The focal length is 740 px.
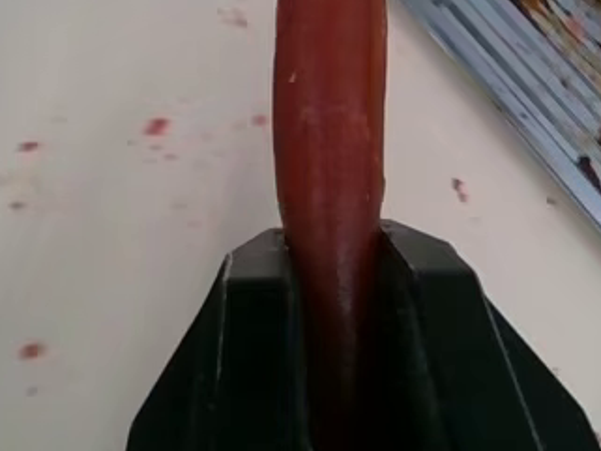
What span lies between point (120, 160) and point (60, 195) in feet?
0.073

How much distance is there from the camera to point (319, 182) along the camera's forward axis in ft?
0.281

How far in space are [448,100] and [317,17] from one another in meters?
0.164

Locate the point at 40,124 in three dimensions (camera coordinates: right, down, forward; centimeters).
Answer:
(-8.9, -3.5, 25.0)

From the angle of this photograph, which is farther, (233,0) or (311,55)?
(233,0)

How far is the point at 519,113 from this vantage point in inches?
9.06

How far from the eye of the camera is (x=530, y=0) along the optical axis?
0.253 m

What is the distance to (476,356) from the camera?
0.067 meters

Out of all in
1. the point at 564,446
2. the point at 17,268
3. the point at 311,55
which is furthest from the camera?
the point at 17,268

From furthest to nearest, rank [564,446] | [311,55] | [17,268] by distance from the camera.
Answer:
1. [17,268]
2. [311,55]
3. [564,446]

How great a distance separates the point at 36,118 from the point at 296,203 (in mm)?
190

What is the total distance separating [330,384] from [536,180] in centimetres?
17.4

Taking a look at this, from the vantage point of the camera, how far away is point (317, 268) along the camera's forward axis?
0.274 ft

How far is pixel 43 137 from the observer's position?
0.248m

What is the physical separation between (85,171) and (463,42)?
5.14 inches

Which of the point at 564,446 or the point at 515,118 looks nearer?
the point at 564,446

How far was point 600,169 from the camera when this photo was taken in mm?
227

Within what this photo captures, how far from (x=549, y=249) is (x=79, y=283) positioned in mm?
143

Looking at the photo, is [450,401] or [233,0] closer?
[450,401]

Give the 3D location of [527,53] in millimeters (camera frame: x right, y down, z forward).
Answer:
(76, -58, 245)

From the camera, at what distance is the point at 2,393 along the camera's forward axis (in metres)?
0.211

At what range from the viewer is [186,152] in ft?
0.790

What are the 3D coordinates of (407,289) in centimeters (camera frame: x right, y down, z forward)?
(1.1, 0.6, 7.5)
